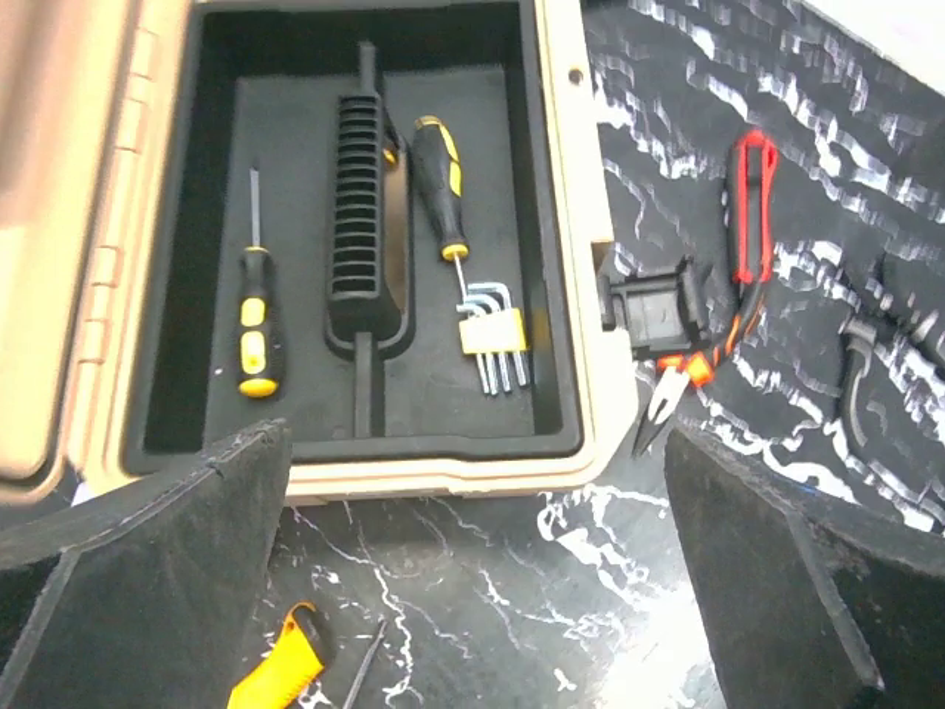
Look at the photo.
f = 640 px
Question: How far does the camera sit from the yellow-and-black screwdriver near (x=433, y=151)?
Answer: roughly 14.3 in

Question: Along the tool's pointing axis, how far past the tip is the black inner tray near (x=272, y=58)?
Answer: roughly 12.5 in

Question: Should the jaws be shifted right to match up with the black inner tray? (Y/N)
Answer: N

Question: To get my fingers lined up with the yellow-and-black screwdriver near (x=433, y=151), which way and how far do I move sideways?
Answer: 1.1 in to the left

